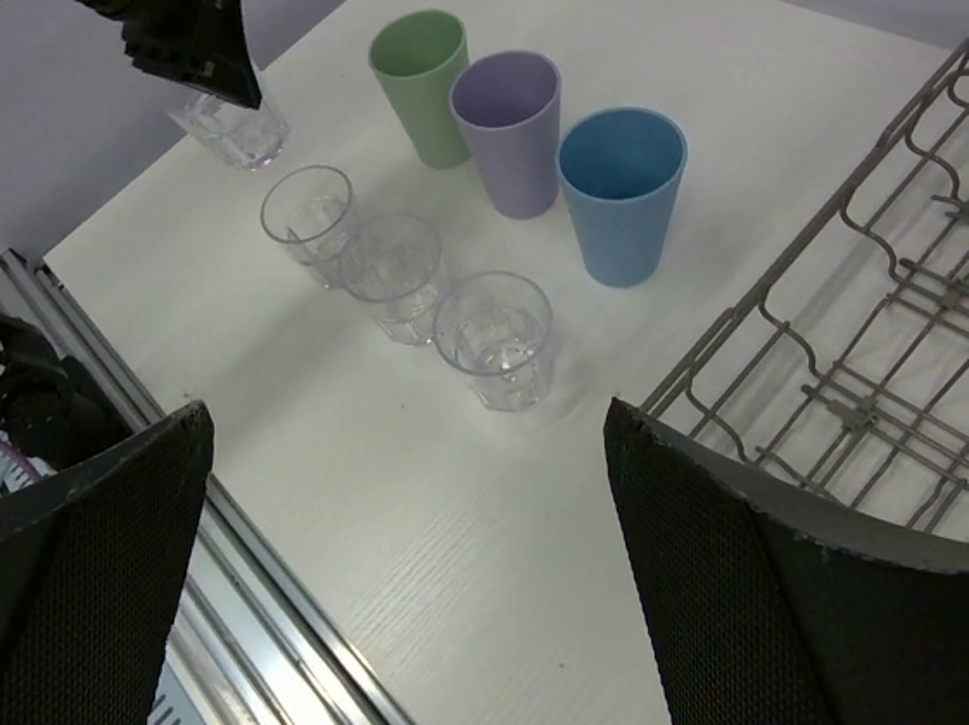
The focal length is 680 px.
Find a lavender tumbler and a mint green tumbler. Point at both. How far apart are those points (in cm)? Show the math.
Lavender tumbler: pixel (506, 99), depth ≈ 57.2 cm
Mint green tumbler: pixel (418, 56), depth ≈ 62.8 cm
Difference across the image ≈ 9.5 cm
Depth difference = 62.8 − 57.2 = 5.6 cm
Distance = √(difference across the image² + depth difference²) = √(9.5² + 5.6²) = 11.0 cm
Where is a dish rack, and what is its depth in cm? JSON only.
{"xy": [824, 380], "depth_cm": 46.8}
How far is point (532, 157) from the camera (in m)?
0.536
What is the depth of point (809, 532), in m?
0.076
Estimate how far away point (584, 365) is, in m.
0.528
